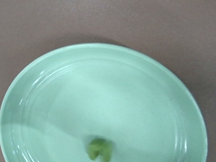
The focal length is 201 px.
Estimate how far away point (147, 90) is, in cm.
18.3
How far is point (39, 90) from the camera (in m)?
0.198
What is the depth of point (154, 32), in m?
0.172
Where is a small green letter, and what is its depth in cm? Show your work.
Location: (99, 149)
Opposite edges: (86, 146), (112, 153)
Span in pixels = √((112 - 86)² + (153 - 146)²) = 27 px
Physical span ≈ 2.8 cm
Distance = focal length · physical span / span in pixels = 201 · 2.8 / 27 = 20.8 cm
